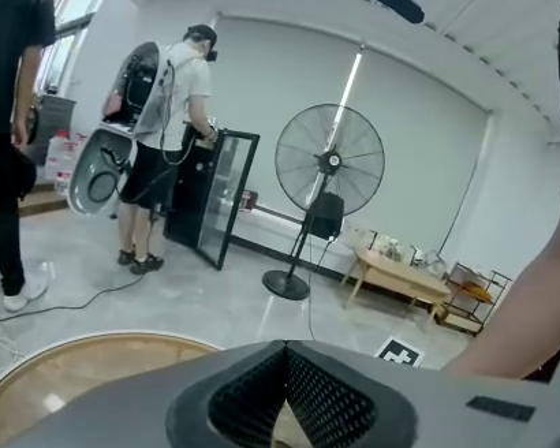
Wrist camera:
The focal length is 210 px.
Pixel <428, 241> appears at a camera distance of 2.05 meters.
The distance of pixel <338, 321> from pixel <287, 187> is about 1.03 meters.
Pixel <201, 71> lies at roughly 0.93 meters from the camera.
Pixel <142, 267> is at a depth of 1.18 meters.
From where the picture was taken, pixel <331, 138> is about 1.35 meters away.
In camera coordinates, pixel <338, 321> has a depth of 1.35 meters.
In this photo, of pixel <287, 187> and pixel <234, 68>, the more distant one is pixel <234, 68>.
